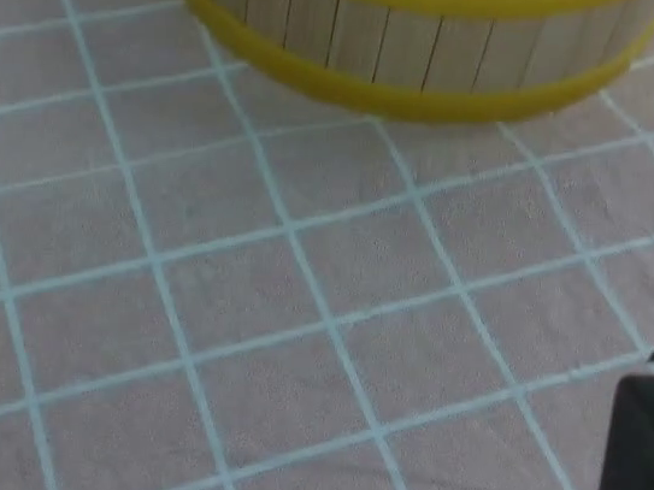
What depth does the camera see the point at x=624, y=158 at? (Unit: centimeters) Approximately 41.1 cm.
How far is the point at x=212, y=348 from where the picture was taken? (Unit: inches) I'd say 13.4 in.
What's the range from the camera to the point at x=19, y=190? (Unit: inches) Close to 14.3 in.
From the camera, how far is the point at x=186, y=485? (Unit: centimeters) That's 31.3 cm.
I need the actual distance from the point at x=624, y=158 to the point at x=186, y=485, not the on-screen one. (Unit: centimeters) The distance is about 20.6 cm.
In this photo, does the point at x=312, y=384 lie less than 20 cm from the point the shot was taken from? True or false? False
